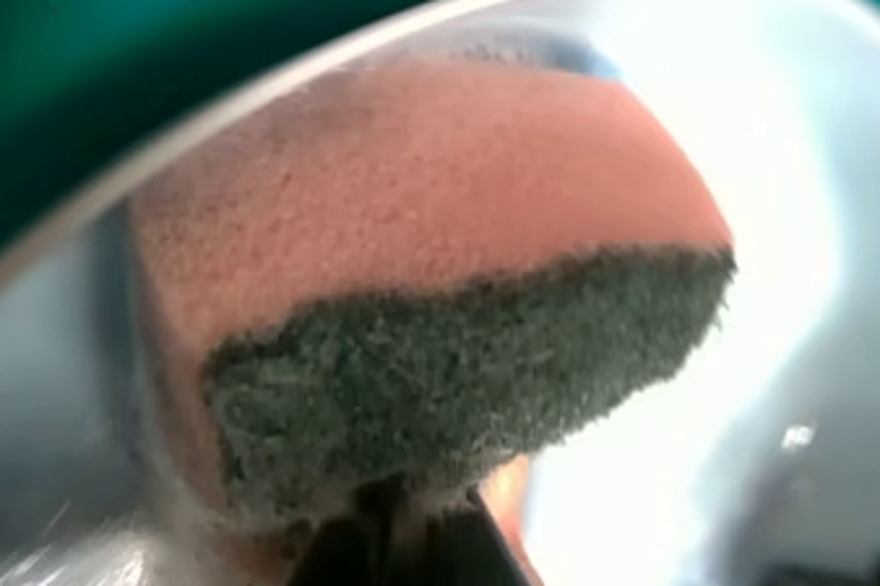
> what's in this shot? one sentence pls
A close-up of a two-layer sponge, pinkish-orange with a dark grey-green scouring side, against a pale, shiny curved surface.
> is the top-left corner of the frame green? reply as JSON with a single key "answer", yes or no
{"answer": "yes"}
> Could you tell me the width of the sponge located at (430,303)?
Best guess: 45 mm.
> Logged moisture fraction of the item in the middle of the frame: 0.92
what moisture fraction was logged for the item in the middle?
0.92 moisture fraction
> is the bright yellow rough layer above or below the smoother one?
Below, but it's dark grey-green, not yellow.
